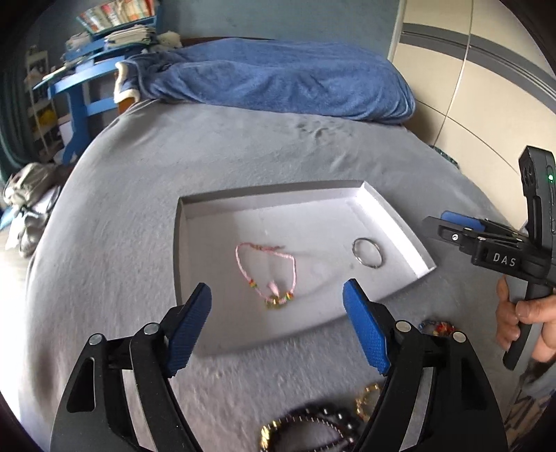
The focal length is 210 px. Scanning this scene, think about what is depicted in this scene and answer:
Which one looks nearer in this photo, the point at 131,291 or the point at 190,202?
the point at 131,291

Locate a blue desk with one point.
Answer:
(80, 93)

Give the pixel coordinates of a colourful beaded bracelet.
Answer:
[435, 327]

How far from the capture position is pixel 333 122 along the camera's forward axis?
0.723 meters

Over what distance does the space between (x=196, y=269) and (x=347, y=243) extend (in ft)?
0.633

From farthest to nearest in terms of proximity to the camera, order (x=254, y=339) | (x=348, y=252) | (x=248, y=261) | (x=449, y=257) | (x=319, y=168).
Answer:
(x=319, y=168), (x=449, y=257), (x=348, y=252), (x=248, y=261), (x=254, y=339)

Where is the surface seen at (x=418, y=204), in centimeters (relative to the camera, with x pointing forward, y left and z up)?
(39.1, -30.5, 5.4)

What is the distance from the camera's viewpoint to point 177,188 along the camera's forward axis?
0.317 meters

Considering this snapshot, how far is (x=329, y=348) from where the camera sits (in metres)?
0.180

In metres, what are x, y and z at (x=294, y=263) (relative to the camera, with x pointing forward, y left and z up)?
(0.246, -0.018, -0.039)

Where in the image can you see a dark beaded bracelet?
[312, 424]

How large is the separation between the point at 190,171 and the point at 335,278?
30.0 cm

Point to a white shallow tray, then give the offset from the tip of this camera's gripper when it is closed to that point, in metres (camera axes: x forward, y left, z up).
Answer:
(312, 222), offset (0.166, -0.049, 0.045)

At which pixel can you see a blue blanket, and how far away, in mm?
[278, 83], 721 mm

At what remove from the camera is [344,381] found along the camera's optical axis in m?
0.156

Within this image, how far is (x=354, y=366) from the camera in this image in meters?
0.167

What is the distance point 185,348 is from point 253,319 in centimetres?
12.5

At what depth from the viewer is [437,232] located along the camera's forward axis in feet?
0.510

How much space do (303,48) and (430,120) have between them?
108.7 centimetres

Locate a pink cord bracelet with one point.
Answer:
(265,269)

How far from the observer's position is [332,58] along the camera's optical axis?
790mm

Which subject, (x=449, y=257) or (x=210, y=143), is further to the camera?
(x=210, y=143)

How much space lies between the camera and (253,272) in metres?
0.230
